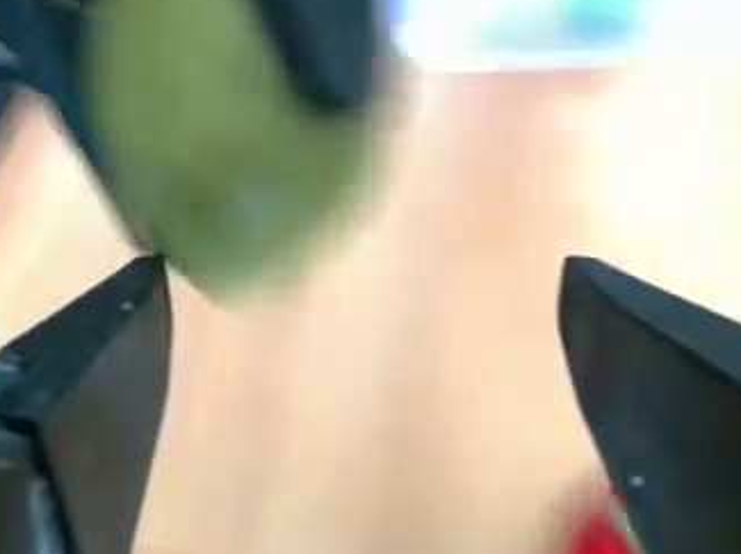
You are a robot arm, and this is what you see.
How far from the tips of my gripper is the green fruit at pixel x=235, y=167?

~2.9 cm

